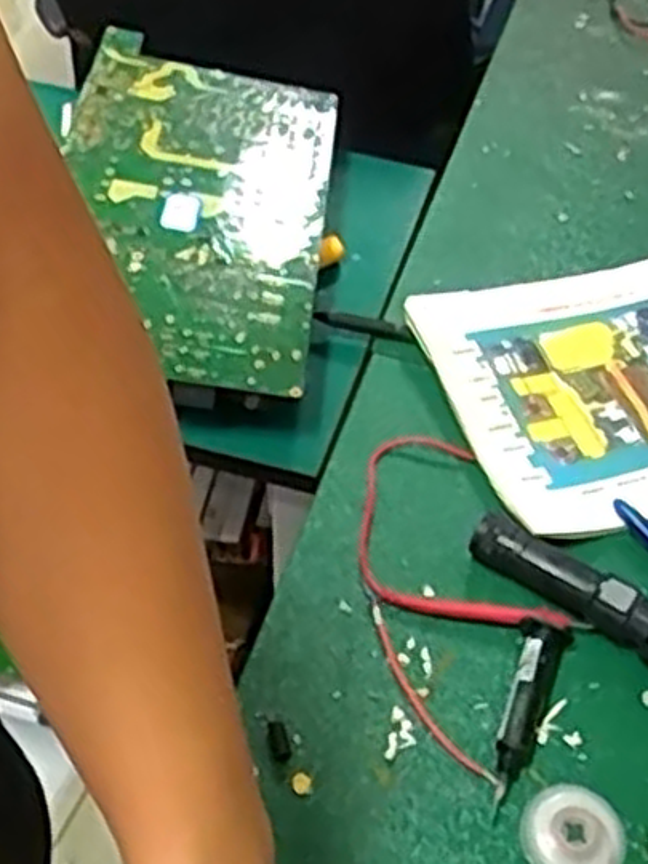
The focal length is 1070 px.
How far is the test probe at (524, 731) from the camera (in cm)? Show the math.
Endpoints: (550, 626), (494, 815)
Physical size ≈ 10.7 cm
Size in the image = √((550 − 494)² + (815 − 626)²) = 197 px
Depth = focal length × physical size / size in the image = 1070 × 10.7 / 197 = 58.1 cm
